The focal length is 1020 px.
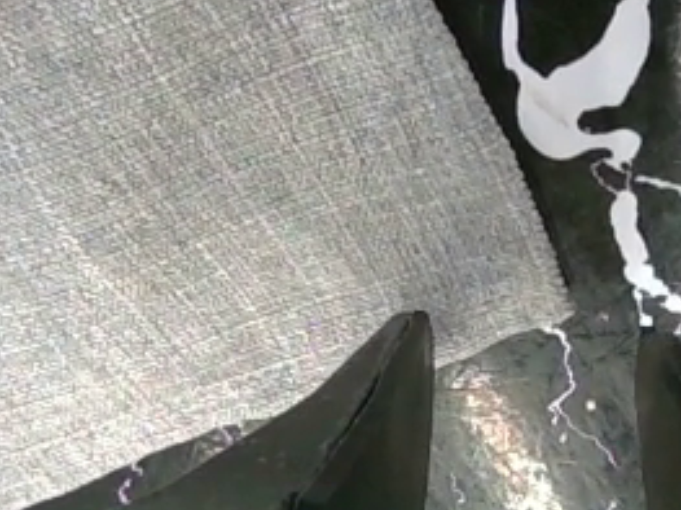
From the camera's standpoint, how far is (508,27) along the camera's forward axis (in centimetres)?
13.0

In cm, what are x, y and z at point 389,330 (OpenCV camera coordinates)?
(0.7, 1.0, 14.1)

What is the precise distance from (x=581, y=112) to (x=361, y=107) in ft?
0.099

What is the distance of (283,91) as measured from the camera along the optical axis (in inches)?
5.51

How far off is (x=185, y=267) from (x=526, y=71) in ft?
0.199

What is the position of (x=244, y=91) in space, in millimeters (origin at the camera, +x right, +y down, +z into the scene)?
(-12, -22, 141)

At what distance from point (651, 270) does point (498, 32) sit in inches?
1.80

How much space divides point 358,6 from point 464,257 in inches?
1.66

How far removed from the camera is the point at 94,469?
7.46 inches

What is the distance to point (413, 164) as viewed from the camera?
144 millimetres

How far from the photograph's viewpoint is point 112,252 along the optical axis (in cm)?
16.0

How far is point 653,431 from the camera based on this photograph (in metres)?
0.126

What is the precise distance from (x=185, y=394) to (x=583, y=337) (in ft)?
0.218

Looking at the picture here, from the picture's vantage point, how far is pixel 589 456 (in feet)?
0.576

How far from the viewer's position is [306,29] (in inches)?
5.28

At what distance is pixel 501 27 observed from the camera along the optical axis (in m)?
0.130

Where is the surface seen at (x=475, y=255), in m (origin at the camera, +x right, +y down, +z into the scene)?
(0.020, 0.000, 0.152)
